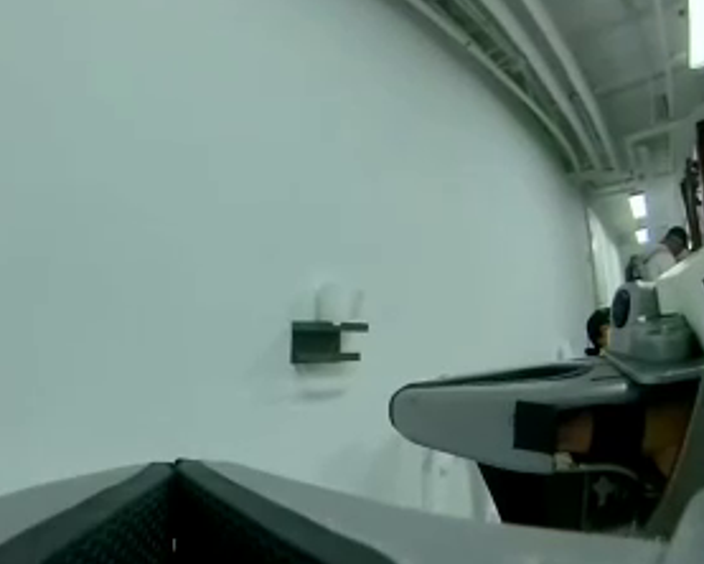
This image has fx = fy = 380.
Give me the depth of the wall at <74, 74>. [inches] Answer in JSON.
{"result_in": 21.4}
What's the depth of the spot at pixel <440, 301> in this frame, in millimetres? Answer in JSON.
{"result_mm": 1486}
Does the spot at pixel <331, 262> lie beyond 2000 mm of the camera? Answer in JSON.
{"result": false}
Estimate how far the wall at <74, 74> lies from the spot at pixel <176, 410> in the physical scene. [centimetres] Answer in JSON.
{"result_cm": 70.2}
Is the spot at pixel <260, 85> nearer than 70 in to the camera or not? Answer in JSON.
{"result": true}
